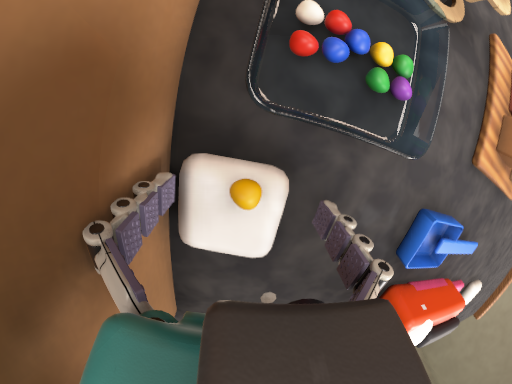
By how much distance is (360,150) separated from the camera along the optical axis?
0.163m

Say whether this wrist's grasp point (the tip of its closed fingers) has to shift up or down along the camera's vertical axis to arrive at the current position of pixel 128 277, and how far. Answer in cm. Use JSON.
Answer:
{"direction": "down", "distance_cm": 2.3}

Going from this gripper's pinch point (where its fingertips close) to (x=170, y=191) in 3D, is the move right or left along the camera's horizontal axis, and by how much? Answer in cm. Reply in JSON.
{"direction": "left", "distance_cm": 5.3}

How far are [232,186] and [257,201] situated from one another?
0.062 ft

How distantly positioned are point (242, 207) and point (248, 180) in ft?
0.058

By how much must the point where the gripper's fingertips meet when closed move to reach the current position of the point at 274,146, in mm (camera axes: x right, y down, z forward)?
(22, -44, 14)

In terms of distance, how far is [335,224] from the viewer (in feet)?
0.415

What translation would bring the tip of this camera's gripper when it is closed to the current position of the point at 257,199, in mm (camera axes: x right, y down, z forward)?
(8, -2, -22)

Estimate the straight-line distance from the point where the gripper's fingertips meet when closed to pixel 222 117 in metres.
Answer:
0.070

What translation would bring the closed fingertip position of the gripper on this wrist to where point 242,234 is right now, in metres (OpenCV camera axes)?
(-0.004, 0.028, 0.010)

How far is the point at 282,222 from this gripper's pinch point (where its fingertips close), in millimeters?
62

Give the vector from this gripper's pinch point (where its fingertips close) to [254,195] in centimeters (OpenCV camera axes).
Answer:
(0.6, -0.4, -2.5)

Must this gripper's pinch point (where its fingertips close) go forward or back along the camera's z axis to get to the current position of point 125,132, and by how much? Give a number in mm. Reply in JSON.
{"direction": "back", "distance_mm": 63}

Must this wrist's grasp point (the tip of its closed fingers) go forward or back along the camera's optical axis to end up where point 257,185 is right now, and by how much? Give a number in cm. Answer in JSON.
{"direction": "back", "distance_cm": 2.1}

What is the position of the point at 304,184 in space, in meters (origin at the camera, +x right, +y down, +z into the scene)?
(0.044, -0.007, 0.178)

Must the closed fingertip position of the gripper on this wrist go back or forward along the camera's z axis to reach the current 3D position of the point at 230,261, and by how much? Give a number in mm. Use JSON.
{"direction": "forward", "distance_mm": 70}

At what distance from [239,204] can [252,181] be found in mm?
17

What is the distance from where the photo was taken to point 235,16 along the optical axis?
4.56 inches

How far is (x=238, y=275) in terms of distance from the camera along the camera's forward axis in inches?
9.04

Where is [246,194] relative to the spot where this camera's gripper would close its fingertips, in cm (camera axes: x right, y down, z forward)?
(0.1, -0.5, -2.7)
